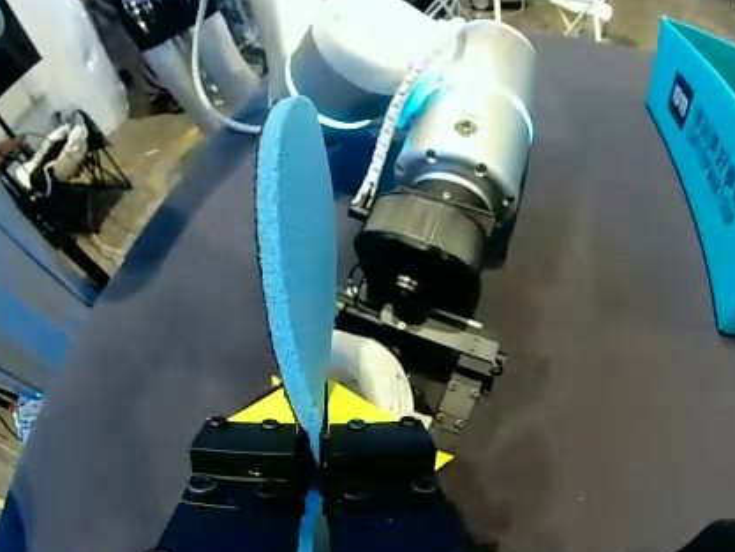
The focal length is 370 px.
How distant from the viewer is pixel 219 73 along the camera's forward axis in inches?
48.05

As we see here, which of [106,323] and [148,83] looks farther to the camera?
[148,83]

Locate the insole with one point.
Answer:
(295,256)

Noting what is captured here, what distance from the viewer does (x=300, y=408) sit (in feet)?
0.289

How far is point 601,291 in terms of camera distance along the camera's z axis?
27.0cm

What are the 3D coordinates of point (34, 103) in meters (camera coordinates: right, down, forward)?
(-2.346, -1.211, 1.623)

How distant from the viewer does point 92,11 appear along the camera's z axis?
168.1 cm

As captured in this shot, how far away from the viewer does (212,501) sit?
2.55 inches

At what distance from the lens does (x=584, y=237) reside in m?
0.301

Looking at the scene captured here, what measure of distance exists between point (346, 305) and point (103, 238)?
1.970m

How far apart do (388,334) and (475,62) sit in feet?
0.706

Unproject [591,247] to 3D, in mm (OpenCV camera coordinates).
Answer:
(206, -21, 294)

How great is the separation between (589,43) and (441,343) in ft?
2.208

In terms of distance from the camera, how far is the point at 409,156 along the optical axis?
247 mm

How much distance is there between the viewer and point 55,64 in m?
1.657

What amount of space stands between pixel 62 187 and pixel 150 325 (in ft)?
6.703

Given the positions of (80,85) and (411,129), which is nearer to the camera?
(411,129)

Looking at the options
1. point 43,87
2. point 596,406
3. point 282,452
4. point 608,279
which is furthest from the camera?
point 43,87
